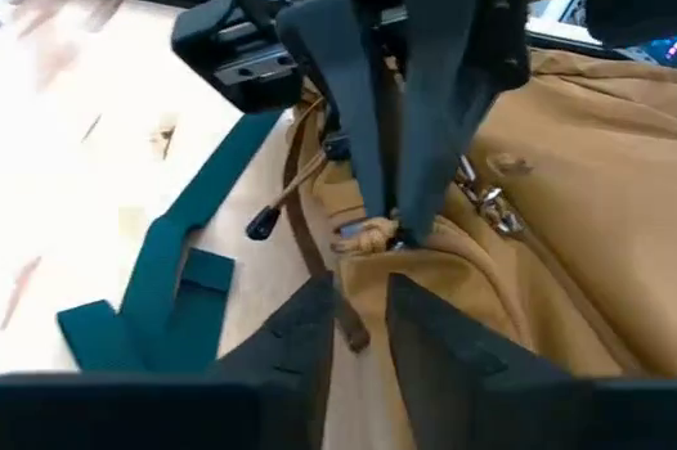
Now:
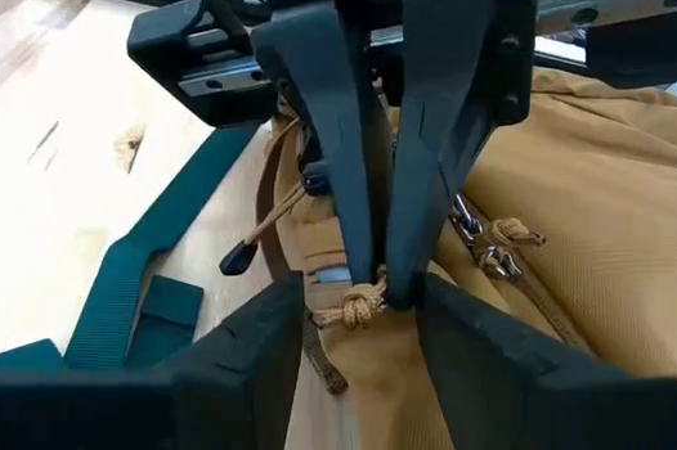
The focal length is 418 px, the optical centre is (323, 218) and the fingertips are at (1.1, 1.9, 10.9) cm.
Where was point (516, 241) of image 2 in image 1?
[518, 201]
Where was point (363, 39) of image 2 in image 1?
[373, 18]
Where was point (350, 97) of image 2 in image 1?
[363, 68]
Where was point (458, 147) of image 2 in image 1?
[462, 109]
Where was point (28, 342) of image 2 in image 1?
[88, 302]
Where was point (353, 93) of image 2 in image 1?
[365, 65]
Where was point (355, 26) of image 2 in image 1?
[366, 7]
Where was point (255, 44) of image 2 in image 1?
[280, 28]
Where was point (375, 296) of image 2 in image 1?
[388, 228]
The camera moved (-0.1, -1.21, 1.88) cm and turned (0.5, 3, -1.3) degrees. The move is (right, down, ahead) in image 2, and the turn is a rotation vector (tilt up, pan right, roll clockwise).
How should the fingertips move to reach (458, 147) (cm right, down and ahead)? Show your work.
In image 1: (462, 109)
Lens distortion: small
With the camera's turn undone = (462, 109) rotated by (-0.5, -3, 1.3) degrees = (440, 117)
Disparity in y = 117 - 147 = -30 px
Pixels from centre = 117 - 218 = -101 px
Depth = (focal length × move down - pixels from centre × move ahead) / disparity = (418 × (-1.21) - (-101) × 1.88) / (-30) = (-505.78 - (-189.88)) / (-30) = -315.9 / (-30) = 10.5 cm
Right of the camera = (x - centre x) × depth / focal length = (458 - 323) × 10.5 / 418 = 3.4 cm
Down from the camera = (y - centre y) × depth / focal length = (147 - 218) × 10.5 / 418 = -1.8 cm
Offset = (right, down, depth) - fingertips = (3.4, -1.8, 10.5) - (1.1, 1.9, 10.9) = (2.3, -3.7, -0.4) cm
Between the fingers? no
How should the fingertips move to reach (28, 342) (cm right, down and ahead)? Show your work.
In image 1: (88, 302)
Lens distortion: small
With the camera's turn undone = (88, 302) rotated by (-0.5, -3, 1.3) degrees = (56, 303)
Disparity in y = 303 - 342 = -39 px
Pixels from centre = 303 - 218 = 85 px
Depth = (focal length × move down - pixels from centre × move ahead) / disparity = (418 × (-1.21) - 85 × 1.88) / (-39) = (-505.78 - 159.8) / (-39) = -665.58 / (-39) = 17.1 cm
Right of the camera ≈ -12.2 cm
Down from the camera ≈ 5.2 cm
Offset = (right, down, depth) - fingertips = (-12.2, 5.2, 17.1) - (1.1, 1.9, 10.9) = (-13.3, 3.3, 6.2) cm
Between the fingers? no
